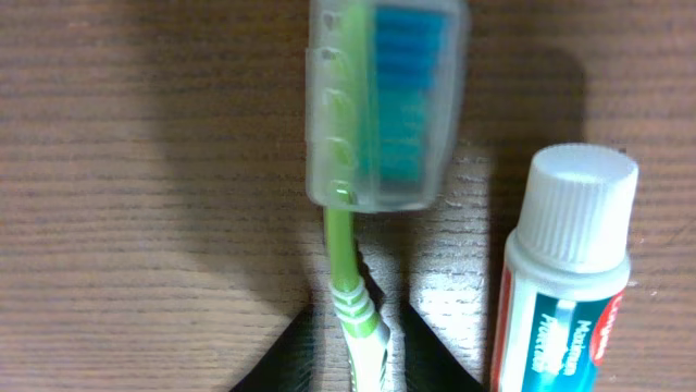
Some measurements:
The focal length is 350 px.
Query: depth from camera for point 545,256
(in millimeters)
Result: 66 mm
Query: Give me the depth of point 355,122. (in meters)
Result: 0.068 m
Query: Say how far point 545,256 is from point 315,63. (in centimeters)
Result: 5.6 cm
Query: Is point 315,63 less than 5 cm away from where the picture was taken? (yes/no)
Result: No
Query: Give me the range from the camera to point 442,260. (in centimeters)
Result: 8.6 cm
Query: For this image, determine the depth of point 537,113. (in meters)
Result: 0.070 m
